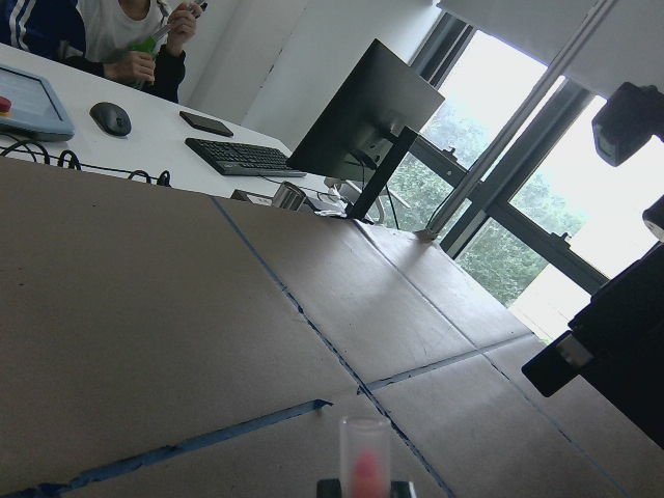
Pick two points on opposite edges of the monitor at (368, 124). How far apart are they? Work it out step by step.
True size ≈ 30.9 cm
Endpoints: (332, 176), (410, 68)
Size in pixels = √((410 - 332)² + (176 - 68)²) = 133 px
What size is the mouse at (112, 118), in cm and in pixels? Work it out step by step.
True size ≈ 8.5 cm
Endpoints: (97, 104), (127, 133)
Size in pixels = √((127 - 97)² + (133 - 104)²) = 42 px
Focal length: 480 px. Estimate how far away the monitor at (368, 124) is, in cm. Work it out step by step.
Distance from the camera = focal length × true size / size in pixels = 480 × 30.9 / 133 = 111.5 cm
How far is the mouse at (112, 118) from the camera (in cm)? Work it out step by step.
Distance from the camera = focal length × true size / size in pixels = 480 × 8.5 / 42 = 97.1 cm
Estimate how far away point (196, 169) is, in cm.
110.4
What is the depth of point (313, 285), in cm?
73.4
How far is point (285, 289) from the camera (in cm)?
66.9
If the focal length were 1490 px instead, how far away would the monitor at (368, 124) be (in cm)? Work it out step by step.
Distance from the camera = focal length × true size / size in pixels = 1490 × 30.9 / 133 = 346.2 cm
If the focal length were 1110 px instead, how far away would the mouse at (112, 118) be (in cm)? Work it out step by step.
Distance from the camera = focal length × true size / size in pixels = 1110 × 8.5 / 42 = 224.6 cm
